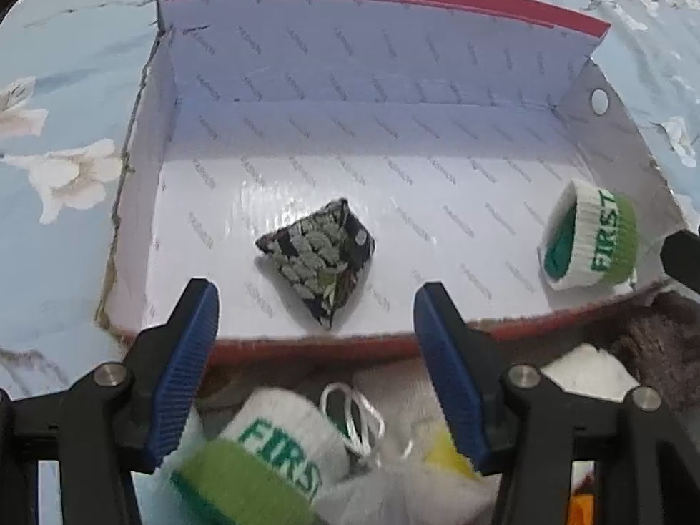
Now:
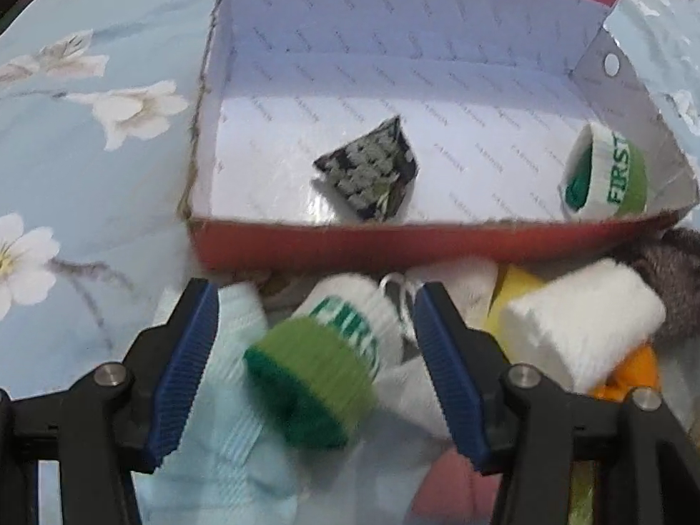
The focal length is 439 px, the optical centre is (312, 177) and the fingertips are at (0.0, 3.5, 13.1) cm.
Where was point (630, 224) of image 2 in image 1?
[615, 305]
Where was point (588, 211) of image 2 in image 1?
[569, 280]
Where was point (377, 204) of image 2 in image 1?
[323, 295]
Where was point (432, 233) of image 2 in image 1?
[378, 344]
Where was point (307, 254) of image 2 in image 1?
[242, 359]
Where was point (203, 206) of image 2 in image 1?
[127, 309]
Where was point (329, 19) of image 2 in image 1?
[280, 65]
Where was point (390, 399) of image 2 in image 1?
[331, 516]
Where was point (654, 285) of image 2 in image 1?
[639, 368]
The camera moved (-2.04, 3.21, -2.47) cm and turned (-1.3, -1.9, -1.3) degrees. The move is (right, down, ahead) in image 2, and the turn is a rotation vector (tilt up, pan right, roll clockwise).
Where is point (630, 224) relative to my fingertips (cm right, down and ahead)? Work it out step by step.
Match in image 1: (615, 305)
Lens distortion: too large to triangulate
Estimated depth: about 17.7 cm
Right of the camera: about 15.9 cm
Down from the camera: about 2.4 cm
Offset = (right, down, depth) - fingertips = (15.9, 2.4, 17.7) - (0.0, 3.5, 13.1) = (15.9, -1.1, 4.6) cm
Between the fingers? no
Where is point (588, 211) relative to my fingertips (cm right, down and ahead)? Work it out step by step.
Match in image 1: (569, 280)
Lens distortion: too large to triangulate
Estimated depth: about 21.0 cm
Right of the camera: about 15.4 cm
Down from the camera: about 1.9 cm
Offset = (right, down, depth) - fingertips = (15.4, 1.9, 21.0) - (0.0, 3.5, 13.1) = (15.4, -1.6, 7.9) cm
Between the fingers? no
